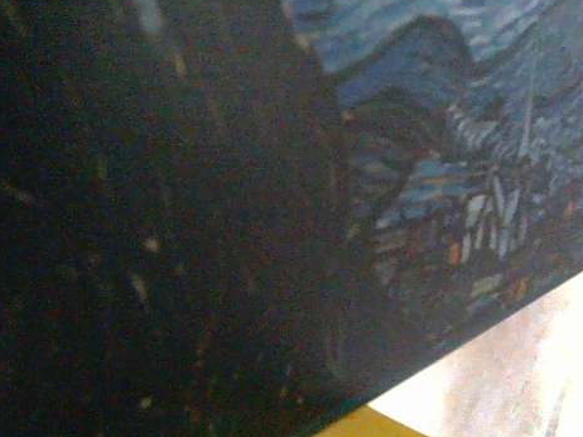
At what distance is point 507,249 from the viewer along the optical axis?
0.077m

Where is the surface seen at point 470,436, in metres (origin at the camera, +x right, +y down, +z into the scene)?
(0.097, 0.118, 0.267)

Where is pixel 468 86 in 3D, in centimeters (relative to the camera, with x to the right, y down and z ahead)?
(2.3, -1.7, 6.5)

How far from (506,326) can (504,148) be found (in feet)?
0.749

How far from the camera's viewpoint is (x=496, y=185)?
0.237 feet

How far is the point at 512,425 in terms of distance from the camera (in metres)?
0.311

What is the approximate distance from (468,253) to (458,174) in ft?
0.039

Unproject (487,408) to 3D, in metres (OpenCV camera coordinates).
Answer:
(0.110, 0.106, 0.277)

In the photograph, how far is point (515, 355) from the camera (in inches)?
11.38

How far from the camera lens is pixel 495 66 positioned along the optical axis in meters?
0.067

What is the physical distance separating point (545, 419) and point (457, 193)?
0.364 meters

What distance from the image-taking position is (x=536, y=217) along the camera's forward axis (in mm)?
80

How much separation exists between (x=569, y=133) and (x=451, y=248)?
0.102 feet

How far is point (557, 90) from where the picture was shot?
77 mm

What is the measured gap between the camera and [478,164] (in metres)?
0.069

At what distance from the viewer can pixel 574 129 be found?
0.082 meters
